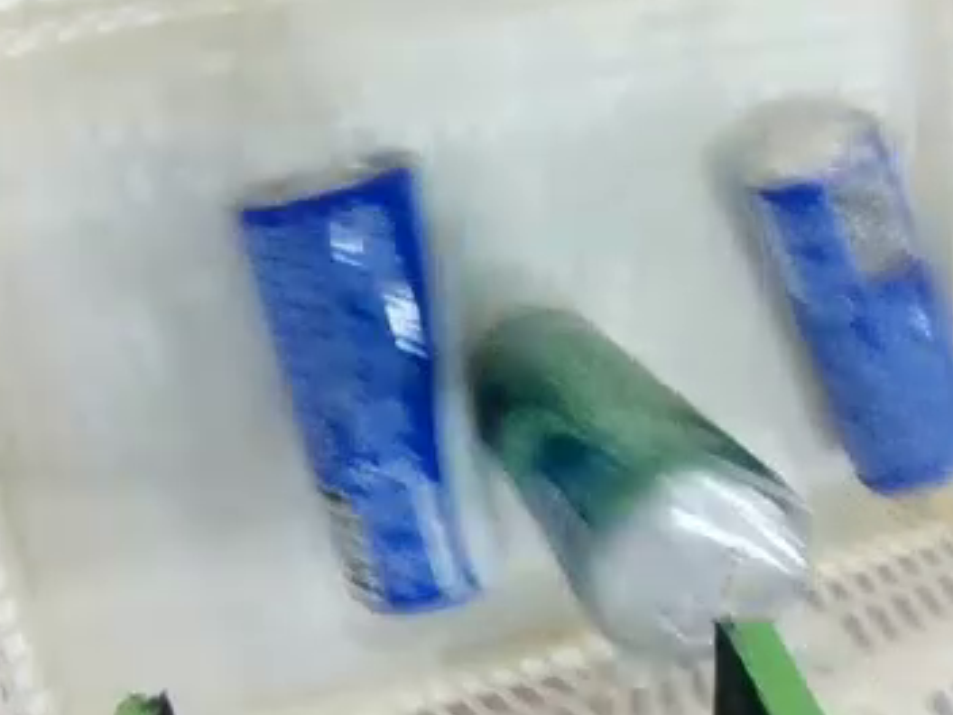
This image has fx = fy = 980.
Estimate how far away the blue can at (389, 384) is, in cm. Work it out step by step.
True span: about 4.3 cm
Edge pixels: (293, 404), (444, 374)
Span in the image = sqrt((444 - 293)^2 + (404 - 374)^2) = 154 px
Depth = focal length * true span / span in the image = 980 * 4.3 / 154 = 27.4 cm
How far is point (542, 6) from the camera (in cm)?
28.7
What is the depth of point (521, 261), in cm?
31.1
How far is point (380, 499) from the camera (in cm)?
27.8
